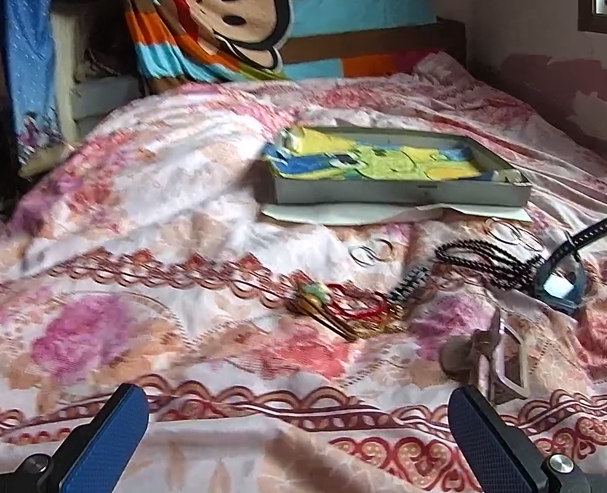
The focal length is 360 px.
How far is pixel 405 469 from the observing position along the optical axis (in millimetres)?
140

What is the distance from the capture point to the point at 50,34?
0.851m

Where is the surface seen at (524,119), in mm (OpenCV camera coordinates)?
(767, -464, 1030)

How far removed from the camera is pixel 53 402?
18.0 cm

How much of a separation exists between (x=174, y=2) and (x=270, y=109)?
84.5 centimetres

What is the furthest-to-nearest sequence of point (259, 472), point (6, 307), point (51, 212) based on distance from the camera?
1. point (51, 212)
2. point (6, 307)
3. point (259, 472)

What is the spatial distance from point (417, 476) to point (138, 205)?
409mm

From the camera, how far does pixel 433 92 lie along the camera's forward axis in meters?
1.353

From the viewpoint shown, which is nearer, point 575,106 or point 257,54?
point 575,106

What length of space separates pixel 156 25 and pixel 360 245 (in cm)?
131.2

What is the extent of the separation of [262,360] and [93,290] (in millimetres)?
166

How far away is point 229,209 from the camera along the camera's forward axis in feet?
1.311

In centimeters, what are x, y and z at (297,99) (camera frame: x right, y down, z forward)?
(-2.1, -53.4, 122.5)

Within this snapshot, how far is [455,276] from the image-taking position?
30.7cm

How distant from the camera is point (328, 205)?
0.426 metres

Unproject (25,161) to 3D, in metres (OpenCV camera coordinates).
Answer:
(-0.882, -0.301, 0.876)

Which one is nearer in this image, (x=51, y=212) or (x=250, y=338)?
(x=250, y=338)

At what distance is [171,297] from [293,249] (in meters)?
0.126

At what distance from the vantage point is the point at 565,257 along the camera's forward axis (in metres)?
0.263

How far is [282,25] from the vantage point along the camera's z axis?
1.465 m

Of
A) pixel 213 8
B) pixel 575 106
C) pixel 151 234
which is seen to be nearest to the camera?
pixel 151 234

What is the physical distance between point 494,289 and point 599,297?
0.130 metres

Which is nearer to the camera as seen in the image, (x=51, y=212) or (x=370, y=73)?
(x=51, y=212)
